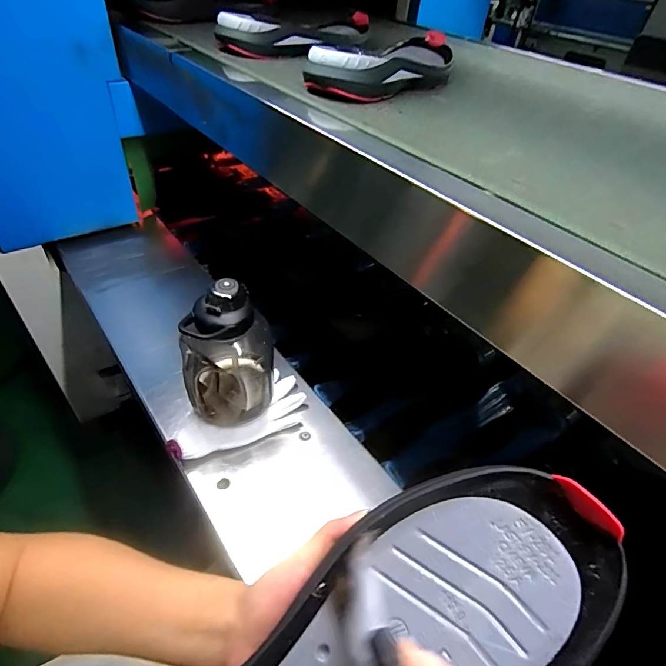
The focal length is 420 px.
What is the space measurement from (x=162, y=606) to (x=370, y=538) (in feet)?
0.490

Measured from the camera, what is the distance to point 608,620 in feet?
0.684

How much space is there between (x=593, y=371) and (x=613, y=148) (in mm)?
312

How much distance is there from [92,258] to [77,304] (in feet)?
0.809

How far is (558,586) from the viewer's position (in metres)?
0.225

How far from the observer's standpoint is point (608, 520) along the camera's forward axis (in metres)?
0.214

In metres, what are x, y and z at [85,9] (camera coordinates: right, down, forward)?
(-0.431, -0.564, 0.726)

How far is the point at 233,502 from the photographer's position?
1.958ft

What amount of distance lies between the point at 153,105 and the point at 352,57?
509 millimetres

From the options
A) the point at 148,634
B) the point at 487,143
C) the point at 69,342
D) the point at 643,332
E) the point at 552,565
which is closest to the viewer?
the point at 552,565

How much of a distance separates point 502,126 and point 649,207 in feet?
0.702

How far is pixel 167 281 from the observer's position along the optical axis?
902 mm

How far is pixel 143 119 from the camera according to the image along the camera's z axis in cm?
87.1

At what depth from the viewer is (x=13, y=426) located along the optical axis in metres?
1.297

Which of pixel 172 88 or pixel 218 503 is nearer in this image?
pixel 218 503

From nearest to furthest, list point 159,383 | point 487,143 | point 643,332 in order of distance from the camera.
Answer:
point 487,143 → point 643,332 → point 159,383

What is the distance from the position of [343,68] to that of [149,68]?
43.7 cm

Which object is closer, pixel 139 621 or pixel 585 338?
pixel 139 621

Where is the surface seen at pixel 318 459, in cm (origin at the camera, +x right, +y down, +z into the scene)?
(-2.2, 18.8, 62.2)

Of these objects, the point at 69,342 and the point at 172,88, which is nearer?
the point at 172,88

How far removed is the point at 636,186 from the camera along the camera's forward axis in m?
0.393

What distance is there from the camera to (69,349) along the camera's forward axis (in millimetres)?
1160

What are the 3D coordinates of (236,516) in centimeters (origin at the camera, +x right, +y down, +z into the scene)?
(-13.7, 25.9, 58.9)
